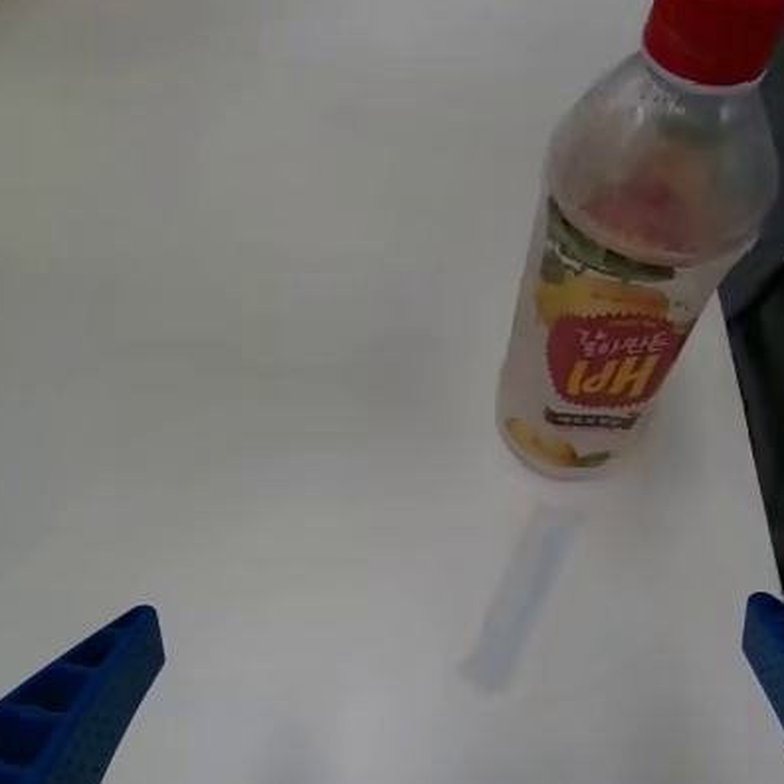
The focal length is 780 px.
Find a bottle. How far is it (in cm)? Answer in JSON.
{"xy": [642, 198], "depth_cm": 20.6}
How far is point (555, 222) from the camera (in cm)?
23.0
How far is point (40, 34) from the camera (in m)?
0.46
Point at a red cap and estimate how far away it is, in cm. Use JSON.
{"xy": [721, 6], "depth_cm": 17.0}
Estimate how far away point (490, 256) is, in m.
0.40
